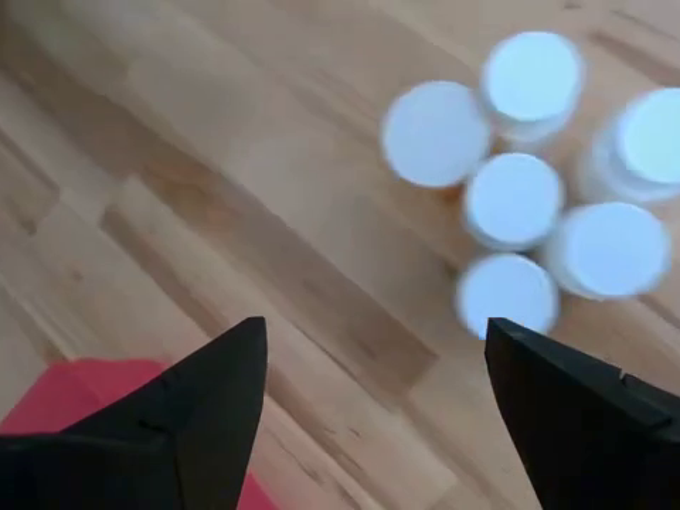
To centre the white-capped bottle at pixel (607, 250) in the photo, should the white-capped bottle at pixel (607, 250) be slid left or right, as seen from the camera?
Answer: left
If this image were projected onto a thin translucent screen, which side of the cap at pixel (437, 133) would the white-capped bottle at pixel (607, 250) seem to be on, left or right, to someone standing behind the screen?
Answer: left
